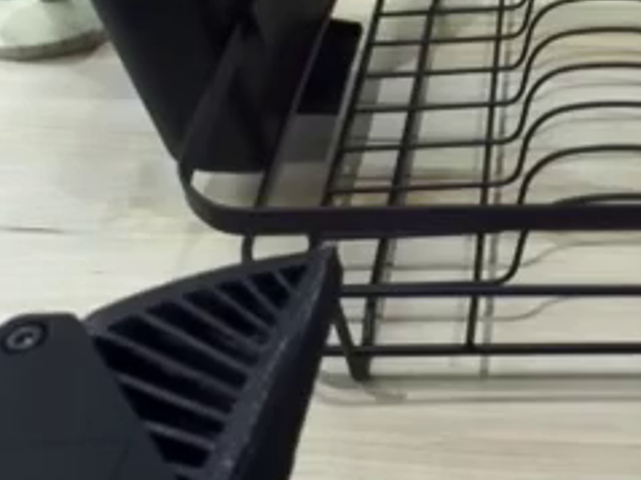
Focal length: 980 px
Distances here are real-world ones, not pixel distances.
the point at (46, 65) / the point at (178, 4) distance:
21.8 cm
distance camera to the point at (620, 282):
36.9 cm
distance between the point at (612, 242) and the point at (331, 194):
12.0 cm
depth offset the point at (46, 65) relative to the point at (612, 242):
16.1 cm
camera-to-point at (178, 4) distance:
34.7 cm
